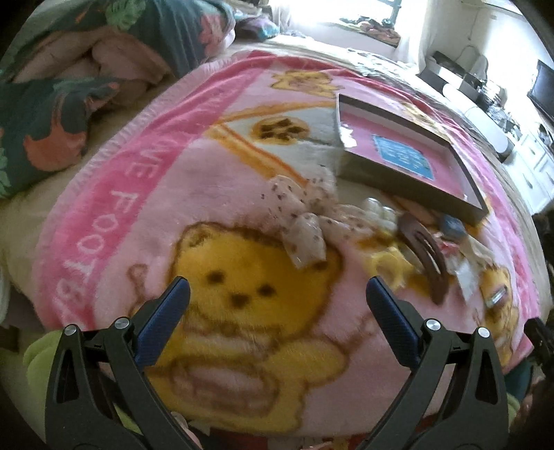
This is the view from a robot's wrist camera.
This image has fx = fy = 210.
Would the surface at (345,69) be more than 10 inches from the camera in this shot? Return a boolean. True
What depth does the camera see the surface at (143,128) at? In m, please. 0.289 meters
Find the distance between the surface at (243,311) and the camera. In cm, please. 15.3 centimeters
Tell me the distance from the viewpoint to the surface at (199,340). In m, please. 0.138 meters
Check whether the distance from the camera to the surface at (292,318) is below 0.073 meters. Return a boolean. False
